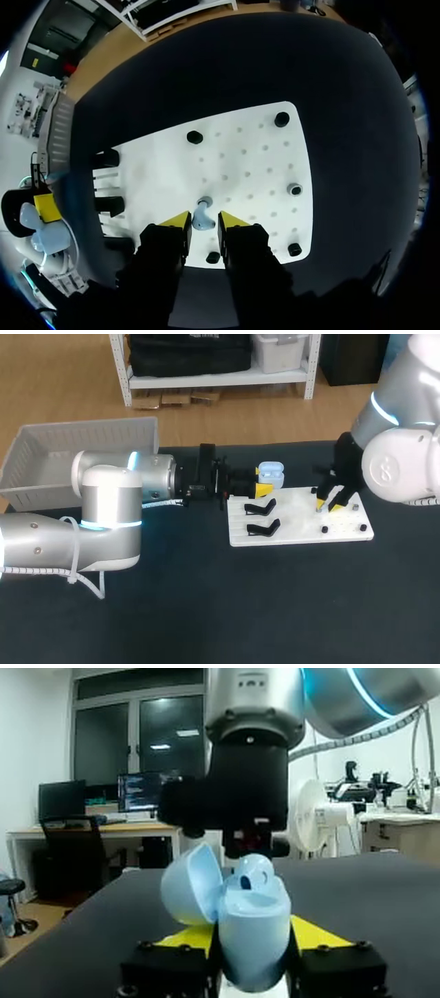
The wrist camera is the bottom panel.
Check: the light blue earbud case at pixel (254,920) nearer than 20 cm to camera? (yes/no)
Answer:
yes
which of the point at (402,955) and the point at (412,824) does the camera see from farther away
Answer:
the point at (412,824)
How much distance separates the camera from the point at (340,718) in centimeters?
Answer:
26.3 cm
